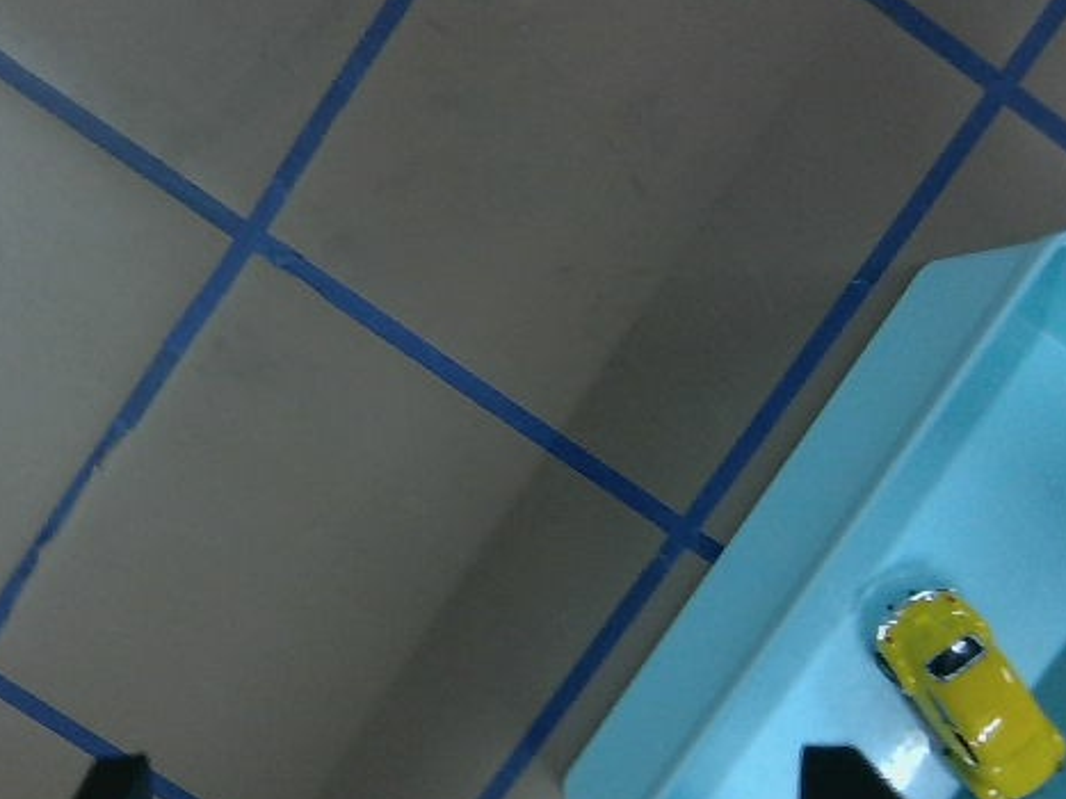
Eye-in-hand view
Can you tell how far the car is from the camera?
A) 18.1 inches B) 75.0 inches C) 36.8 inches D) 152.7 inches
A
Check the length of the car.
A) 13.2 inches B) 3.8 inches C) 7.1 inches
B
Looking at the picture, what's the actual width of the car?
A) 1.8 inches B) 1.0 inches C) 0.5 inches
A
